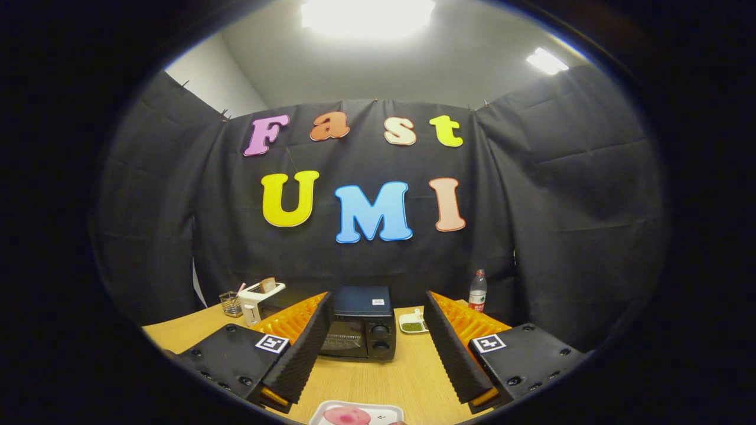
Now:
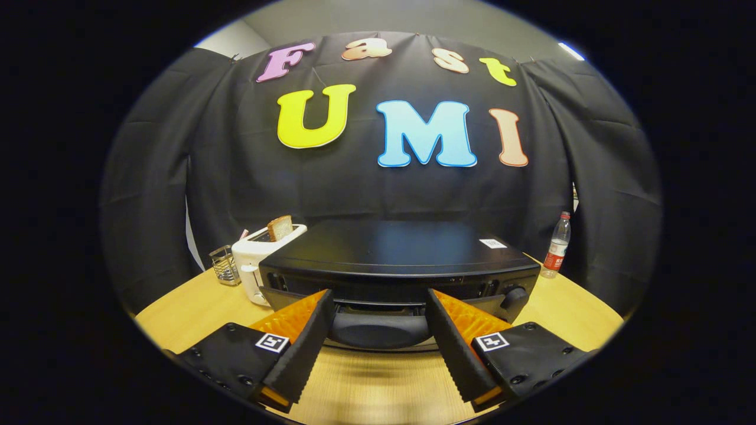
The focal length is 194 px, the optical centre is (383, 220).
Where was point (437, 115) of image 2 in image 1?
[381, 197]
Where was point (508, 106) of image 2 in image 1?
[449, 172]
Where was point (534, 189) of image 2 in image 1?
[476, 244]
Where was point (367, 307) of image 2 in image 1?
hidden
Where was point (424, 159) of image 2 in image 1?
[370, 236]
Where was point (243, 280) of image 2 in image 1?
[244, 313]
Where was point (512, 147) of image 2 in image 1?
[449, 213]
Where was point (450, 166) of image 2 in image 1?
[391, 240]
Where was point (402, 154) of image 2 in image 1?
[353, 233]
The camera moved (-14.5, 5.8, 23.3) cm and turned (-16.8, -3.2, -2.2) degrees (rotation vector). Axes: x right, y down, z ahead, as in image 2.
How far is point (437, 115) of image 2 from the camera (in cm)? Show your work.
Same point in image 1: (381, 197)
Lens distortion: too large to triangulate
Estimated depth ≈ 58.7 cm
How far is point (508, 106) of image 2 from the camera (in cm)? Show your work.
Same point in image 1: (449, 172)
Lens distortion: too large to triangulate
Estimated depth ≈ 58.3 cm
